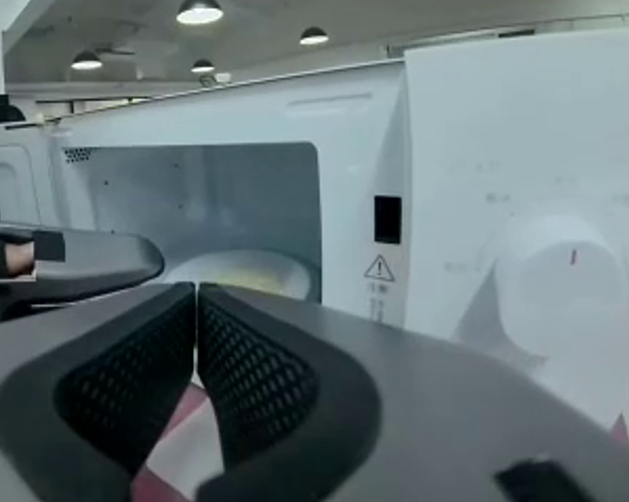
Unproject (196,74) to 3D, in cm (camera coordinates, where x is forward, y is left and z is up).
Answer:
(503.6, 209.4, 326.6)

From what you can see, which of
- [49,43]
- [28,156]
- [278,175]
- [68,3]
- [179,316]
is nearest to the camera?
[179,316]

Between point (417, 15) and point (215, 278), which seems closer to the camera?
point (215, 278)

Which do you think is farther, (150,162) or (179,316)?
(150,162)

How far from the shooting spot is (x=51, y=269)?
0.392 ft

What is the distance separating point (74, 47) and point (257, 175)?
549.7cm

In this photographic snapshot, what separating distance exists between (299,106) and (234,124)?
0.041 metres

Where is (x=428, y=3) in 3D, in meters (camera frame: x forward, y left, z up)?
(3.979, -2.010, 3.459)

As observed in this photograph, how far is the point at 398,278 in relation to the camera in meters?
0.162

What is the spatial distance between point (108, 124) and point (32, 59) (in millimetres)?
5429

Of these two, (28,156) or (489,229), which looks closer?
(489,229)

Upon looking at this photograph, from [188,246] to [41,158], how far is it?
0.829ft

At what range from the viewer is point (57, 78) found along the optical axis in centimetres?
341.7

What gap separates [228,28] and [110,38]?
2183 mm

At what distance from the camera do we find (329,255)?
0.565ft

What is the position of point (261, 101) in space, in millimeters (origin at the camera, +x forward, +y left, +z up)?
(148, 24, 74)

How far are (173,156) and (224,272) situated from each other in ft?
0.633

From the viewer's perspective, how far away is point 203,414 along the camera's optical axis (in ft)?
0.861

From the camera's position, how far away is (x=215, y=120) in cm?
16.3

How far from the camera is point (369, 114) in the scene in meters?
0.134

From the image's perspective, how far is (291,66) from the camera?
5162 mm

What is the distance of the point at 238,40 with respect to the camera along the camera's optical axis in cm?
481.0

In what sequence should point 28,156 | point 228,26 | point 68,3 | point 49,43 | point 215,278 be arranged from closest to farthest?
point 28,156 < point 215,278 < point 68,3 < point 49,43 < point 228,26
